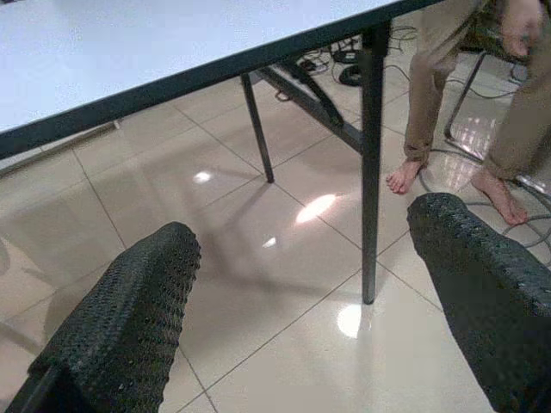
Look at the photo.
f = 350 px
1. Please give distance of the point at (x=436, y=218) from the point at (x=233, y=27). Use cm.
37.6 cm.
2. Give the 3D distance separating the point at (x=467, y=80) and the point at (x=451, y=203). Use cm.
118.6 cm.
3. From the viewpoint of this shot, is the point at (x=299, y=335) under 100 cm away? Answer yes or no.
Yes.
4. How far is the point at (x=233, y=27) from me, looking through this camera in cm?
39.4 cm.
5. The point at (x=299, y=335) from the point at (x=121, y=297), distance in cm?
80.6 cm.
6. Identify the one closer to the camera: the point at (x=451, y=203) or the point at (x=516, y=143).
The point at (x=451, y=203).
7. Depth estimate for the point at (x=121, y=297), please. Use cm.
6.4 cm.
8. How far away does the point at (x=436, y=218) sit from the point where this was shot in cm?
9.0 cm.
